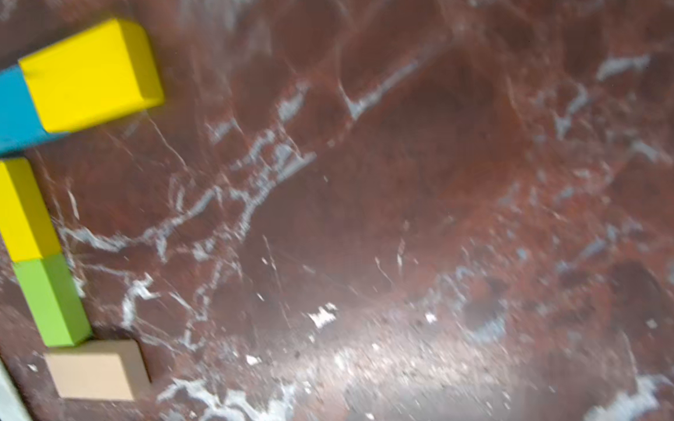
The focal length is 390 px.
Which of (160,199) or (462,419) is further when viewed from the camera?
(160,199)

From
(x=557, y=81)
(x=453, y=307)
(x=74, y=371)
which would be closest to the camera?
(x=557, y=81)

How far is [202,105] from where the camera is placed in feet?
0.605

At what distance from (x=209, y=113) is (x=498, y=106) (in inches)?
4.84

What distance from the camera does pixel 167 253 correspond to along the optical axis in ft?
0.685

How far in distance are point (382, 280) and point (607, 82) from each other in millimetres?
108

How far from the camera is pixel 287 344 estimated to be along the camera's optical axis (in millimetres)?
198

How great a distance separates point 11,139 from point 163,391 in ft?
0.486

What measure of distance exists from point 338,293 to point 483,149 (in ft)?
0.283

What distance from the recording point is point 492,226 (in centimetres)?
15.6

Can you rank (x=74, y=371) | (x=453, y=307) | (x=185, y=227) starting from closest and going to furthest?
1. (x=453, y=307)
2. (x=185, y=227)
3. (x=74, y=371)

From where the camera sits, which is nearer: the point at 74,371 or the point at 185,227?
the point at 185,227

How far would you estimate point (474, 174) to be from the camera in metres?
0.155

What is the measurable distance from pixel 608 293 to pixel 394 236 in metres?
0.086

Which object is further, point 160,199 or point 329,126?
point 160,199

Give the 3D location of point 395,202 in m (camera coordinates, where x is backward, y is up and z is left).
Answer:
(-0.166, 0.003, -0.025)

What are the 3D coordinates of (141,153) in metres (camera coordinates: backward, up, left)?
(-0.200, 0.025, 0.096)

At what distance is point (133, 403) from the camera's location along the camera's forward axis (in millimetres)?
243

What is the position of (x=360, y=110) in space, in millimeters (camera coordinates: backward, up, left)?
(-163, 37, -10)

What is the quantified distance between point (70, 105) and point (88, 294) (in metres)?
0.104

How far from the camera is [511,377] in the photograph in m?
0.166

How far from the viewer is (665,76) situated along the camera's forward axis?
13.0 centimetres

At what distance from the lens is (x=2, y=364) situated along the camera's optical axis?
273 mm
